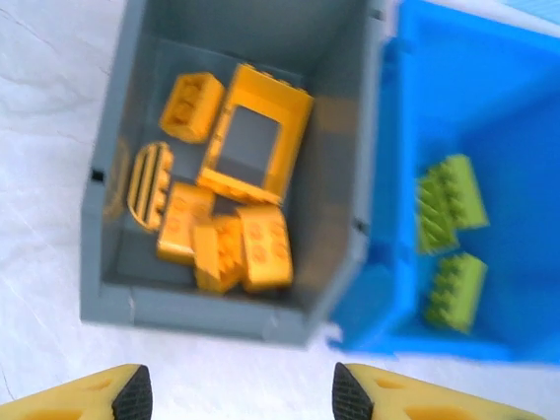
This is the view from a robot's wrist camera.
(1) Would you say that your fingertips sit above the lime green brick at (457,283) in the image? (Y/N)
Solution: N.
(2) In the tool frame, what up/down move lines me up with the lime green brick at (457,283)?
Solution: Shift 103 millimeters down.
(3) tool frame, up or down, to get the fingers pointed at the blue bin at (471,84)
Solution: Move the gripper up.
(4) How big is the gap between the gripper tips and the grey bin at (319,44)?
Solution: Around 289 millimeters, I'd say.
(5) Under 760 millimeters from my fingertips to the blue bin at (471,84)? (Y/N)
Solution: Y
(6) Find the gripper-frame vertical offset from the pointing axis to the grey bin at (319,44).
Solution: Move 76 millimeters up.
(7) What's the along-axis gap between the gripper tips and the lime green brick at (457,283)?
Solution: 204 millimeters from the fingertips.
